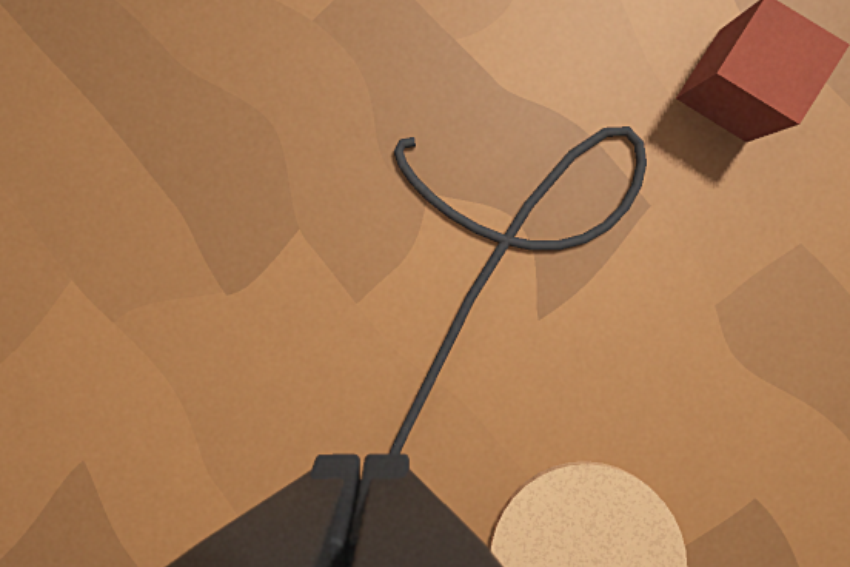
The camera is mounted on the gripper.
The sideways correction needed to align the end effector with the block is one hundred fifty-one millimetres right.
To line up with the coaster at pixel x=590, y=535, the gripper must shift right.
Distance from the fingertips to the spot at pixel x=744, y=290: two hundred thirty millimetres.
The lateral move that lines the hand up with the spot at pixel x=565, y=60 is eighty-two millimetres right.
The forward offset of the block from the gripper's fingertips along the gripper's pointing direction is one hundred thirty-three millimetres.
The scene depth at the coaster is two hundred sixty-three millimetres.
